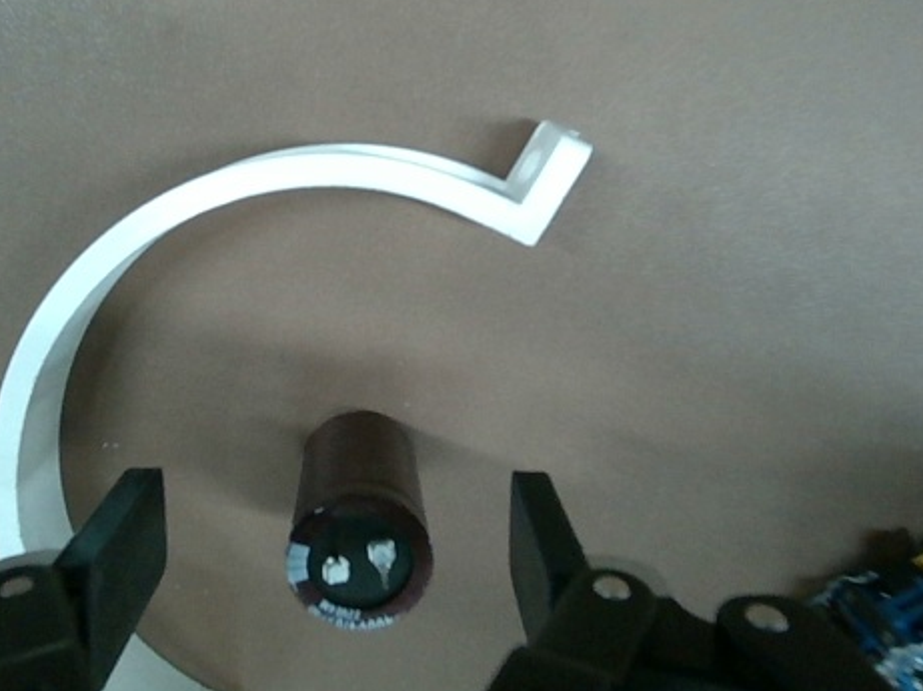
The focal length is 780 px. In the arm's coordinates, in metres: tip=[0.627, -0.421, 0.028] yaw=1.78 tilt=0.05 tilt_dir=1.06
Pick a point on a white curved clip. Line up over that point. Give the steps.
White curved clip: at (95, 273)
Going straight down, the gripper lands at: (335, 530)
Error right in the image ≈ -0.049 m
Error up in the image ≈ 0.055 m
Image right, in the arm's axes = (cos(yaw), sin(yaw)) = (cos(1.78), sin(1.78)) = (-0.208, 0.978)
Image up, in the arm's axes = (-sin(yaw), cos(yaw)) = (-0.978, -0.208)
Move = error right × image right + error up × image up = -0.049 × (-0.208, 0.978) + 0.055 × (-0.978, -0.208) = (-0.044, -0.059) m
Goal = tip + move = (0.627, -0.421) + (-0.044, -0.059) = (0.583, -0.480) m
Length of the move = √((-0.044)² + (-0.059)²) = 0.074 m
Lined up already (within 0.02 m)? 0.074 ≥ 0.02, so no
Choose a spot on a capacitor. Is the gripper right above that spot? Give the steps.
Capacitor: at (361, 531)
Going straight down, the gripper lands at: (335, 530)
Error right in the image ≈ 0.005 m
Error up in the image ≈ 0.006 m
Image right, in the arm's axes = (cos(yaw), sin(yaw)) = (cos(1.78), sin(1.78)) = (-0.208, 0.978)
Image up, in the arm's axes = (-sin(yaw), cos(yaw)) = (-0.978, -0.208)
Move = error right × image right + error up × image up = 0.005 × (-0.208, 0.978) + 0.006 × (-0.978, -0.208) = (-0.007, 0.004) m
Goal = tip + move = (0.627, -0.421) + (-0.007, 0.004) = (0.620, -0.417) m
Length of the move = √((-0.007)² + 0.004²) = 0.008 m
Lined up (within 0.02 m)? 0.008 < 0.02, so yes
